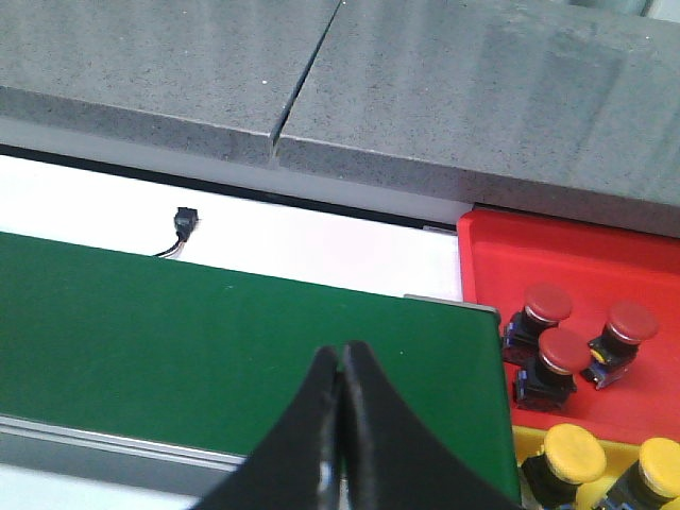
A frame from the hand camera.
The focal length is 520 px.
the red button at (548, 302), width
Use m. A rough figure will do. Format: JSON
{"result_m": 0.04}

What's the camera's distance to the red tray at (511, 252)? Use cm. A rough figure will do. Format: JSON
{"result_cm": 56}

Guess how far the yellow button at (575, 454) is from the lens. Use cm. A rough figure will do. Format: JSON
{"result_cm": 32}

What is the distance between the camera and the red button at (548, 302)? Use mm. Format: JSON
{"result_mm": 411}

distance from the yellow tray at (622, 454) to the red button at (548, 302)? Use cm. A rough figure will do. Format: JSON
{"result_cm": 12}

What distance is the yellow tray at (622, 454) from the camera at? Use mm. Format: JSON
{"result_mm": 375}

